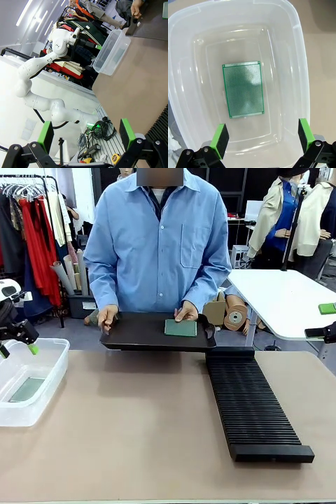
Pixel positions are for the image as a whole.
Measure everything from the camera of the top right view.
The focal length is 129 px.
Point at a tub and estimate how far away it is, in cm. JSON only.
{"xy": [302, 64], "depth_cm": 18.8}
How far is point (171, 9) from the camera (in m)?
0.217
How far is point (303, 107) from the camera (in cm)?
21.1
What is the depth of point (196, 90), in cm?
26.2
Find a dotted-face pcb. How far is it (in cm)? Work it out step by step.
Pixel: (243, 89)
Edge pixels: (241, 62), (246, 116)
Apparent size = sqrt((246 - 241)^2 + (116 - 62)^2) = 54 px
True size: about 12.1 cm
Distance from the camera = focal length * true size / apparent size = 129 * 12.1 / 54 = 28.9 cm
